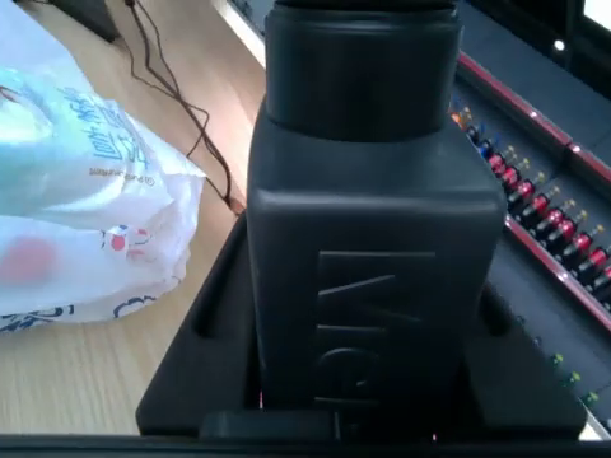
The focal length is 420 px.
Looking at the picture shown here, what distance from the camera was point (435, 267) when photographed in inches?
2.42

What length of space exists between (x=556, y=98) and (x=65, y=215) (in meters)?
3.312

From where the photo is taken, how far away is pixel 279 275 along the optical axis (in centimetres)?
6.2

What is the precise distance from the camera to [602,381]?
5.559 feet

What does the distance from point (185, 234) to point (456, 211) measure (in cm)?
29.0

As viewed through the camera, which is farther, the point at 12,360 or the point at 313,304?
the point at 12,360

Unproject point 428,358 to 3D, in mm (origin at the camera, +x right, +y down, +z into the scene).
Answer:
(21, 22, 71)

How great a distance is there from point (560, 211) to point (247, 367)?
2851mm

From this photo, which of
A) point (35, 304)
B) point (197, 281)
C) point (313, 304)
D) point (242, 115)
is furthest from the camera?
point (242, 115)

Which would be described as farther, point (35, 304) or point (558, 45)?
point (558, 45)

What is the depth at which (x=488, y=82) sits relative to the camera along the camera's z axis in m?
2.960

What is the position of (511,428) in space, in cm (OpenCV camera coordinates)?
(3.2, 3.1, 6.4)

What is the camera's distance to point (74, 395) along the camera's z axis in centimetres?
21.7

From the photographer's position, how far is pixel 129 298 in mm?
249

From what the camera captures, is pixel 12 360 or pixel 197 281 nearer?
pixel 12 360

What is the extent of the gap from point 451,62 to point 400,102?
1.1cm

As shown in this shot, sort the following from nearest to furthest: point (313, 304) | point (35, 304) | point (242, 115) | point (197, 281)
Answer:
point (313, 304), point (35, 304), point (197, 281), point (242, 115)

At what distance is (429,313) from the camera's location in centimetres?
6.6

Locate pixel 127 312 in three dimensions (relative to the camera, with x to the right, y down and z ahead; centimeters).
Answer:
(-11.1, 5.3, 26.2)

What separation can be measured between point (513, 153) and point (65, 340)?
2989 mm

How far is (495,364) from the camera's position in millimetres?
74

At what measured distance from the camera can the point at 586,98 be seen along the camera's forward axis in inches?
108.74

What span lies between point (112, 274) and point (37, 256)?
0.050 m
